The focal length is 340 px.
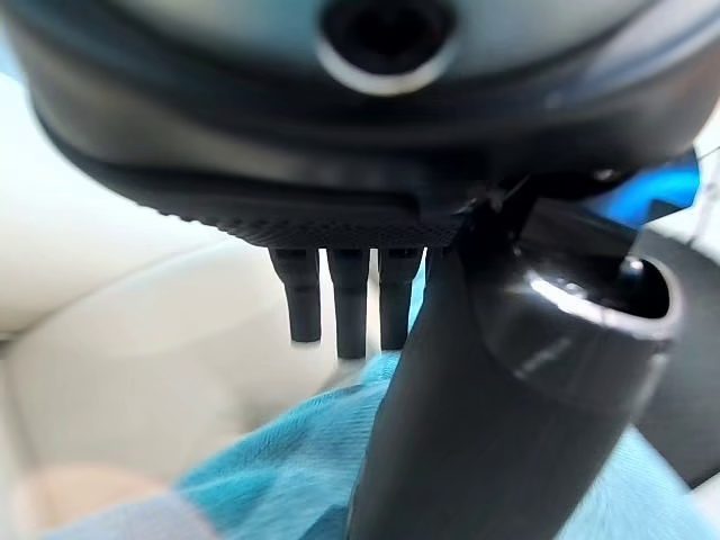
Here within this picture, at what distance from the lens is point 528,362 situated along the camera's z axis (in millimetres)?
60

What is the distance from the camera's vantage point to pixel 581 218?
65 millimetres

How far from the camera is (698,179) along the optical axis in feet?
0.20

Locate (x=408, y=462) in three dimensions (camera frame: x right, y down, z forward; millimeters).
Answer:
(8, 44, 83)

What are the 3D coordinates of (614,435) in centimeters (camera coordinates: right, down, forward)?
(4.5, 2.9, 6.4)

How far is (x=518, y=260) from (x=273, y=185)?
0.156 feet

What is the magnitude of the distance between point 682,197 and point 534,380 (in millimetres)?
45

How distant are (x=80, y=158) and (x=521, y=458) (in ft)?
0.32

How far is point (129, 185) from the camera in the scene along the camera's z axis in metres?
0.06

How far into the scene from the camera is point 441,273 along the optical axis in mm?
74

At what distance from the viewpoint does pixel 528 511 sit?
7.4 centimetres

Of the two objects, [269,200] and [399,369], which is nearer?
[269,200]

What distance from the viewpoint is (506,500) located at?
0.07m

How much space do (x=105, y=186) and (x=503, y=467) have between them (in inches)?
3.73

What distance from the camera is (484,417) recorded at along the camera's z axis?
68 mm

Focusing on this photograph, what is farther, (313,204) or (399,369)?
(399,369)
